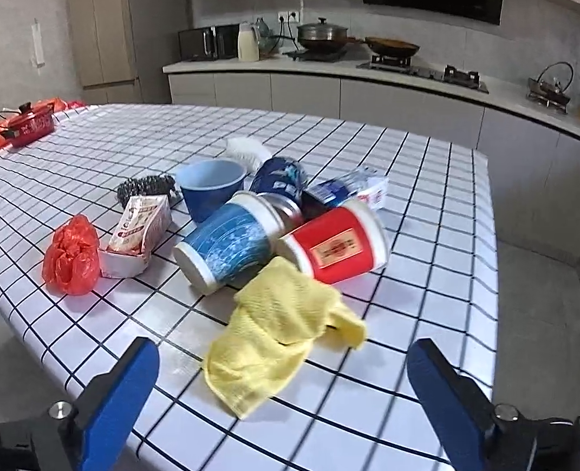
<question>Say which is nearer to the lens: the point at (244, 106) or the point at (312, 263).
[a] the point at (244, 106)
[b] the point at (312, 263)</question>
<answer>[b] the point at (312, 263)</answer>
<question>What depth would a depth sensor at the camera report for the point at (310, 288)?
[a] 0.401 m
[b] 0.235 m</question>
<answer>[b] 0.235 m</answer>
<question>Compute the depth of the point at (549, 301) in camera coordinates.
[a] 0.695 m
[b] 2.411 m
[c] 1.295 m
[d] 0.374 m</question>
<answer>[c] 1.295 m</answer>
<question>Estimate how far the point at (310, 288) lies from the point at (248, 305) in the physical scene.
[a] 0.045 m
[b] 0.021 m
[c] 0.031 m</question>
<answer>[a] 0.045 m</answer>
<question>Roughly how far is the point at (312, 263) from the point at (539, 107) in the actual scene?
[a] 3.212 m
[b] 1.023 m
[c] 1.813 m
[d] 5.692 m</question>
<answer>[c] 1.813 m</answer>
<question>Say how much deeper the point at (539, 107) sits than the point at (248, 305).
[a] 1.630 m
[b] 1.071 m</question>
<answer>[b] 1.071 m</answer>
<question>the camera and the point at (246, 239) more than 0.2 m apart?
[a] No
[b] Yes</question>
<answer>[b] Yes</answer>
